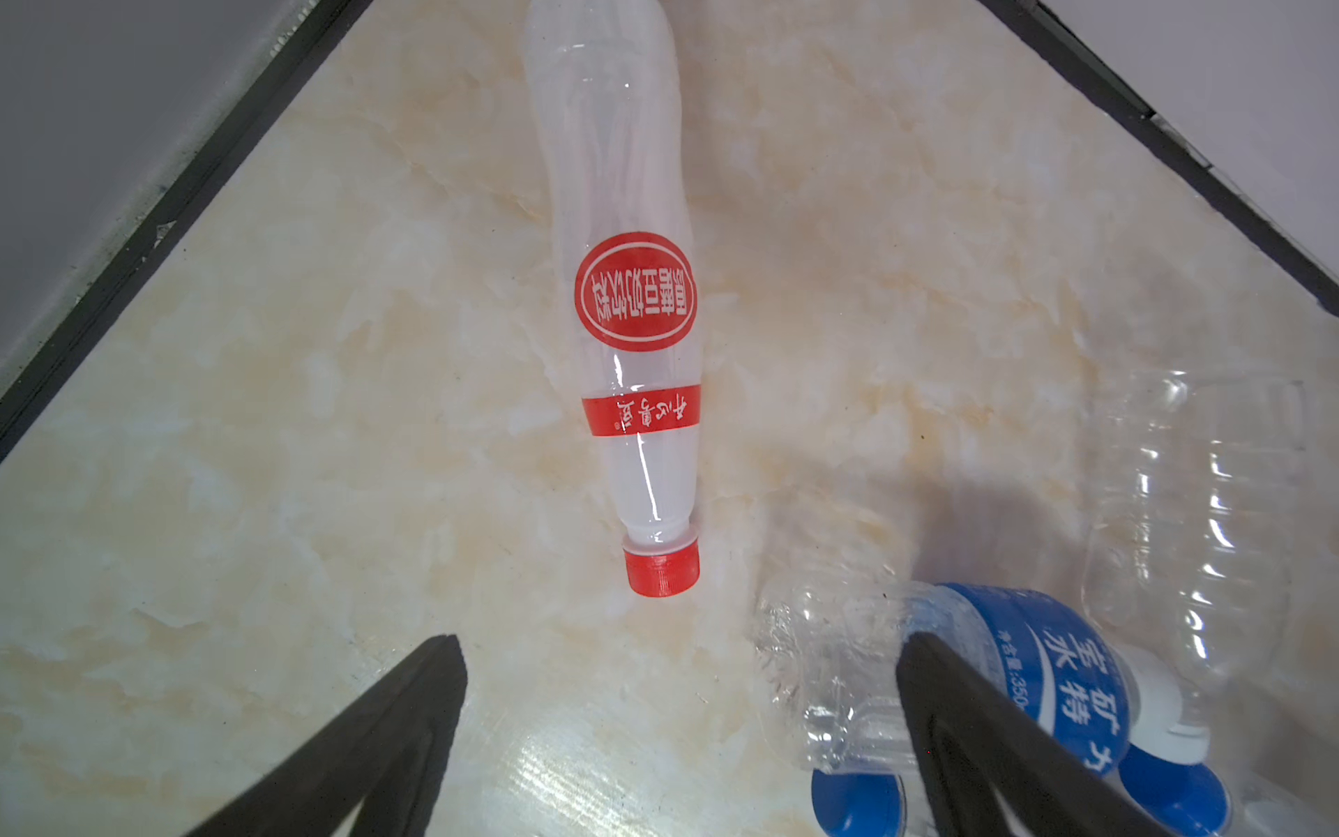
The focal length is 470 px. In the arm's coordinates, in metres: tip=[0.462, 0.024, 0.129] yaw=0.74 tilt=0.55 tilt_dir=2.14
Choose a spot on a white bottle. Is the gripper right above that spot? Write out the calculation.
White bottle: pixel (623, 326)
Going straight down, the gripper lands at: (648, 557)
Error right in the picture ~ -0.009 m
Error up in the picture ~ 0.079 m
Picture right, in the arm's axes = (cos(yaw), sin(yaw)) = (cos(0.74), sin(0.74)) = (0.738, 0.674)
Picture up, in the arm's axes = (-sin(yaw), cos(yaw)) = (-0.674, 0.738)
Move = error right * picture right + error up * picture up = -0.009 * (0.738, 0.674) + 0.079 * (-0.674, 0.738) = (-0.060, 0.052) m
New position = tip + move = (0.462, 0.024) + (-0.060, 0.052) = (0.402, 0.076) m
Length of the move = sqrt((-0.060)**2 + 0.052**2) = 0.079 m
Lined up (within 0.02 m)? 0.079 >= 0.02, so no
